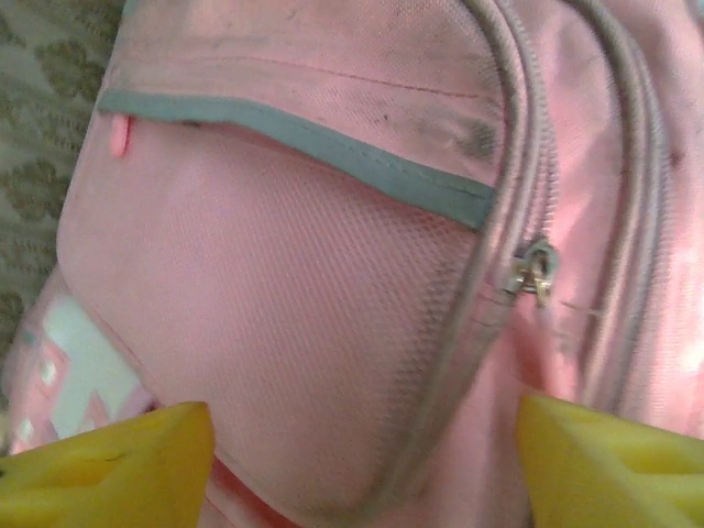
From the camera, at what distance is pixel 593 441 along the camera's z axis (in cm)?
7.0

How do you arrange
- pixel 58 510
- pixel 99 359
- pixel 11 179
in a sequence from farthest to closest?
1. pixel 11 179
2. pixel 99 359
3. pixel 58 510

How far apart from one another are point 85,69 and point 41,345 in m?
0.390

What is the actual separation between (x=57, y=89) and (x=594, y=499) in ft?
1.903

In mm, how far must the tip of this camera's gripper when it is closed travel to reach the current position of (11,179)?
496

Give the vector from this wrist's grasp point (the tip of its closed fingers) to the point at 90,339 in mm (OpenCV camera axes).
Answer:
(-130, 2, 111)

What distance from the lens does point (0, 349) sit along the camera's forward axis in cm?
42.1

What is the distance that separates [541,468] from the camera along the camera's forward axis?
0.269 feet

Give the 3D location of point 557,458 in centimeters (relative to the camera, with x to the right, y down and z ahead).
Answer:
(3.6, 3.4, 7.6)

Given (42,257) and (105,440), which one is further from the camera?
(42,257)

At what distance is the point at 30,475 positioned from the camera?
65 mm

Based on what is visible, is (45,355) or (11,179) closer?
(45,355)

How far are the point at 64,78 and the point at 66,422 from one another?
42.2 cm

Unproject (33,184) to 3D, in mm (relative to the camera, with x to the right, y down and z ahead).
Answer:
(-336, -84, 442)

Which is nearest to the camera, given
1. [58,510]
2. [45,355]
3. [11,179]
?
[58,510]

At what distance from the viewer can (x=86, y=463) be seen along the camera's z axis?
0.072m

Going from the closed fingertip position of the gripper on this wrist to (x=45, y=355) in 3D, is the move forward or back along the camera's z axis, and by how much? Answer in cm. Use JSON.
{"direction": "forward", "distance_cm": 13.3}

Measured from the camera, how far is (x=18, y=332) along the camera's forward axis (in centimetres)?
43.1

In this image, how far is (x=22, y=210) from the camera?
1.424ft

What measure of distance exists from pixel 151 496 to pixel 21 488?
1.8 centimetres

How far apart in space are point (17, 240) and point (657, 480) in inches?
21.21

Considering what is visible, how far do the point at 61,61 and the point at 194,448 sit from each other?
54.0 cm

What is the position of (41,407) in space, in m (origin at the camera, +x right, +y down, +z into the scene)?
(-0.165, 0.075, 0.222)

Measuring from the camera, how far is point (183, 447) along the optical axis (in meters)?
0.081

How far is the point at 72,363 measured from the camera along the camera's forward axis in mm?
212

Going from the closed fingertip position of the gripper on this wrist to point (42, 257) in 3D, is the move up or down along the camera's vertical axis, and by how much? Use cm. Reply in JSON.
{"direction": "up", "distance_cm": 4.1}
